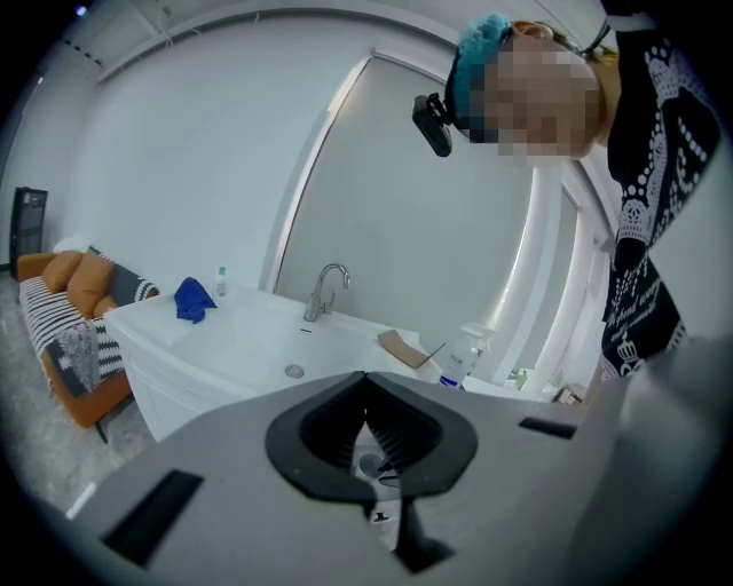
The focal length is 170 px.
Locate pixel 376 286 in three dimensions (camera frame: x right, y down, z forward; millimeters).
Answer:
(69, -5, 949)

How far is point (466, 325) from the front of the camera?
1.328 ft

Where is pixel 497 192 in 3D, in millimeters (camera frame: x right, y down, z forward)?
(953, -676, 957)

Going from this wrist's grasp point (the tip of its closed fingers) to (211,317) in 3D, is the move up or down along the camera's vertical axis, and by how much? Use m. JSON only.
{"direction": "down", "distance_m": 0.044}

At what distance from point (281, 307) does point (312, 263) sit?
11.64 inches

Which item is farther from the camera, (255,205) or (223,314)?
(255,205)

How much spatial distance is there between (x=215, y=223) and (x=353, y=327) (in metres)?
0.782

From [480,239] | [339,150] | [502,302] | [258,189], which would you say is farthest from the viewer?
[502,302]

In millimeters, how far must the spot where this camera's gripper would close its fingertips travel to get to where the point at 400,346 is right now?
630

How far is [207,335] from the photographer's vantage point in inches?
14.71

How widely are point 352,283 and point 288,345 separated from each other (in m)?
0.487

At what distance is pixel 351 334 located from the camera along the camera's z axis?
697mm

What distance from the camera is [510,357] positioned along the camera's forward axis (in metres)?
1.036

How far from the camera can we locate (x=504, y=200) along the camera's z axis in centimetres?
97.7

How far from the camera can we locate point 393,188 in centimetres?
86.2

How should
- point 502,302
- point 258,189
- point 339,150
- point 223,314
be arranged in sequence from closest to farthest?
1. point 223,314
2. point 258,189
3. point 339,150
4. point 502,302

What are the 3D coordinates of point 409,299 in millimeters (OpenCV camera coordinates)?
(269, 69, 996)

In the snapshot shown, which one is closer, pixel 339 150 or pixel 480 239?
pixel 339 150

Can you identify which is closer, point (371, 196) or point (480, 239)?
point (371, 196)

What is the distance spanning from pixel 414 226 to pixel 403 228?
6.4 centimetres

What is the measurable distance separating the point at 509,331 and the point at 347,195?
1.444 meters

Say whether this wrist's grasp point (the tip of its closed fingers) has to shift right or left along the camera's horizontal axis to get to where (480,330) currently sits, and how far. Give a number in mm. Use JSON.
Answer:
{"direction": "right", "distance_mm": 284}

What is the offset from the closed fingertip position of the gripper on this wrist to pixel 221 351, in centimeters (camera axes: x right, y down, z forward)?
(-37.1, 11.2, 24.3)

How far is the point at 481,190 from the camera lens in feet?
3.074

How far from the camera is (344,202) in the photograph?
2.762 ft

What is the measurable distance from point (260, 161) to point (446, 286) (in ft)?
3.909

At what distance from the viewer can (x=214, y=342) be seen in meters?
0.366
